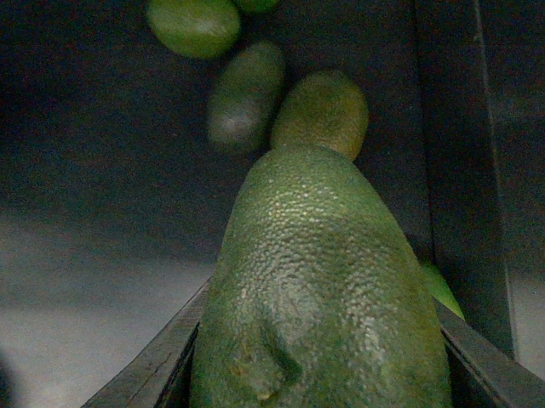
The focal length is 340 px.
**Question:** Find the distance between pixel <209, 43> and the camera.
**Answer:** 288mm.

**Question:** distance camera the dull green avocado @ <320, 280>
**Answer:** 59mm.

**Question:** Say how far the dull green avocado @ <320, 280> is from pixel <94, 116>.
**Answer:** I get 335mm.

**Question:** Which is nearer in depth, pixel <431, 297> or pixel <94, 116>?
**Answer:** Pixel <431, 297> is closer.

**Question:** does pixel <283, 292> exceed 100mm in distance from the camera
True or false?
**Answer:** false

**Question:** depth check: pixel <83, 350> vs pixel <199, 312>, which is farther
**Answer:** Looks like pixel <83, 350>.

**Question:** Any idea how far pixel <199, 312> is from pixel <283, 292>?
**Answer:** Just about 23mm.

